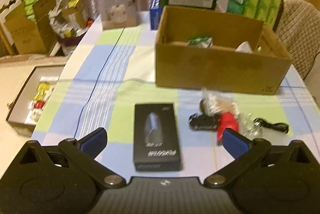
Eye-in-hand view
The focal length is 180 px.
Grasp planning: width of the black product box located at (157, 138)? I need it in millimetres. I'd say 77 mm.
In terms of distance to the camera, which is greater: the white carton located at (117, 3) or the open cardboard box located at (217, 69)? The white carton.
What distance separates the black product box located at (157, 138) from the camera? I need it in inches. The black product box located at (157, 138) sits about 11.5 in away.
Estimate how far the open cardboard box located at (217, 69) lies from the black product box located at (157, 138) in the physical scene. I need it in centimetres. About 20.3 cm, straight-line.
